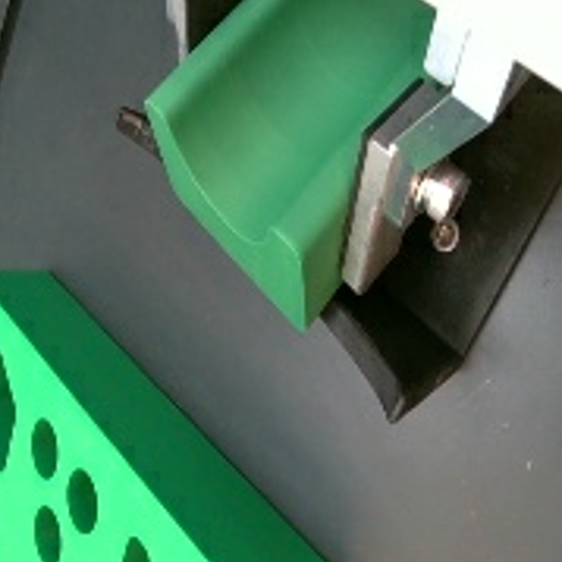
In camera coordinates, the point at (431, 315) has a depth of 182 millimeters.
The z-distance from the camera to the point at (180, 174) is 146 millimeters.
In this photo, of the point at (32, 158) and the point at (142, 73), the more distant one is the point at (32, 158).
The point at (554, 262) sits 169 millimeters from the camera.
